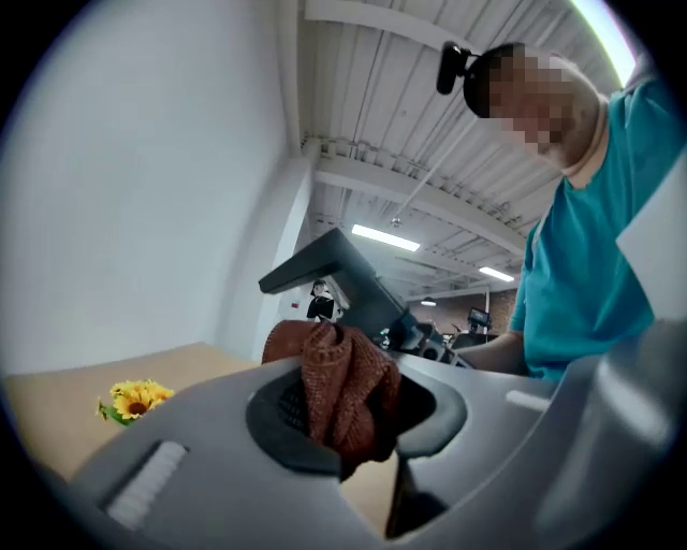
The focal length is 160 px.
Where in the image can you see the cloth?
(344, 389)

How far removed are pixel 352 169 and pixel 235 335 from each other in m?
2.150

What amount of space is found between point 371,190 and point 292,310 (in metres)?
1.829

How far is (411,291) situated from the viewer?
517.7 centimetres

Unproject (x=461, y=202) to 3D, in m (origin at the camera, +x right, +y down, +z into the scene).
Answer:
(1.723, -1.055, 2.059)

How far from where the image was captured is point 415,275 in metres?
4.949

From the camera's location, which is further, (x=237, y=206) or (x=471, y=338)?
(x=237, y=206)

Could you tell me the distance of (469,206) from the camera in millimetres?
2077

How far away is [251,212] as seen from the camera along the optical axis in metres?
1.136

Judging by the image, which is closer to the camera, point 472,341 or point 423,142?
point 472,341

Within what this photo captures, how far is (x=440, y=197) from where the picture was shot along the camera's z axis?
6.565 feet

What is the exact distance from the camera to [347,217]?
331.5cm

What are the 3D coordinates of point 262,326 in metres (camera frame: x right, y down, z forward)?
(-0.713, 0.456, 1.240)

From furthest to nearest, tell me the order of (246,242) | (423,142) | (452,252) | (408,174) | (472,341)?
1. (452,252)
2. (408,174)
3. (423,142)
4. (246,242)
5. (472,341)

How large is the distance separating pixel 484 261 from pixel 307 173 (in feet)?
15.699

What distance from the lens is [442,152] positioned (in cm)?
145.7

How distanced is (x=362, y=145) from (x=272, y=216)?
4.384 feet

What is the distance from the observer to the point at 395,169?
190.4 centimetres
